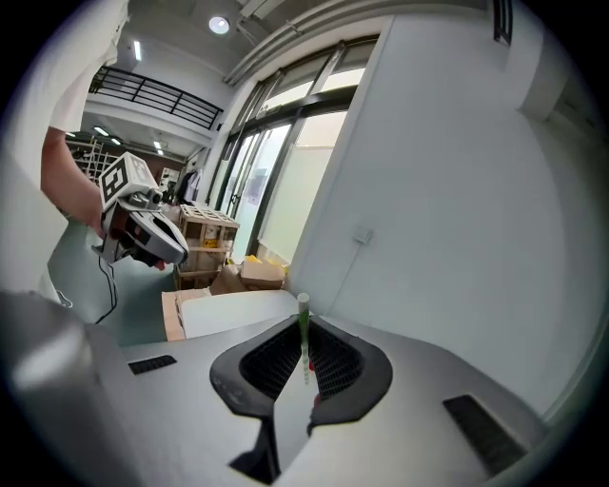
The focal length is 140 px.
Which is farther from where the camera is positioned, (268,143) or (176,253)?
(268,143)

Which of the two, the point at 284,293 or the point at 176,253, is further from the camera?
the point at 284,293

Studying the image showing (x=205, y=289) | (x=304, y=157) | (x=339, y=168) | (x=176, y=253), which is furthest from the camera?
(x=304, y=157)

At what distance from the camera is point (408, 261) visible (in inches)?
22.19

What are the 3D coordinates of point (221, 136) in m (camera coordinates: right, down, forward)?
(-1.923, -2.422, 2.559)

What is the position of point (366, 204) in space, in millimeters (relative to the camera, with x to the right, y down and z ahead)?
(318, -197, 705)

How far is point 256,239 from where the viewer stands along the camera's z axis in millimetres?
1676

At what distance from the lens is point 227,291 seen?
83.9 centimetres

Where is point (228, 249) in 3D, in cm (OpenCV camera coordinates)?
(-84.4, 7.7, 147.1)

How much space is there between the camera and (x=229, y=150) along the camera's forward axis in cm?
257.0

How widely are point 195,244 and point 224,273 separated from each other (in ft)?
1.770

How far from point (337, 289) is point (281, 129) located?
207.4 centimetres

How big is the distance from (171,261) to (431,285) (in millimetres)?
823

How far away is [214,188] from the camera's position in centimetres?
273.9

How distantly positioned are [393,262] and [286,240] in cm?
101.4

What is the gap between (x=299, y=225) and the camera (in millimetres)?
1331

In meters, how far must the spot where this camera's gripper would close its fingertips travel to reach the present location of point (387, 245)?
0.654

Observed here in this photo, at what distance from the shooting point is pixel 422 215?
53.9 centimetres

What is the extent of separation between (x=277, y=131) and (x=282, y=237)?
1.522m

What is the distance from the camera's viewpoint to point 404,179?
593mm

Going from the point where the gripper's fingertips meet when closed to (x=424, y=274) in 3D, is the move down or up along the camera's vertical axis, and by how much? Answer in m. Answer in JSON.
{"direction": "down", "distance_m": 0.085}

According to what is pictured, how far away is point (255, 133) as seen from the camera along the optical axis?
6.603 feet

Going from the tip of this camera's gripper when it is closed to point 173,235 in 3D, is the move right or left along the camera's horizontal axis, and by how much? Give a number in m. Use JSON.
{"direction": "left", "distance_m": 0.217}

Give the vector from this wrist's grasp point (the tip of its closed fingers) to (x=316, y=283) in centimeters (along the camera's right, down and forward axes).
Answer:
(7.0, 19.2, 72.9)

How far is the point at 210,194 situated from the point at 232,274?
2861 mm

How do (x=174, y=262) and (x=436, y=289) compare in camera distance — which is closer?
(x=174, y=262)

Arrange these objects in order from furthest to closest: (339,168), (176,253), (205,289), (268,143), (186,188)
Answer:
(186,188) → (268,143) → (205,289) → (339,168) → (176,253)
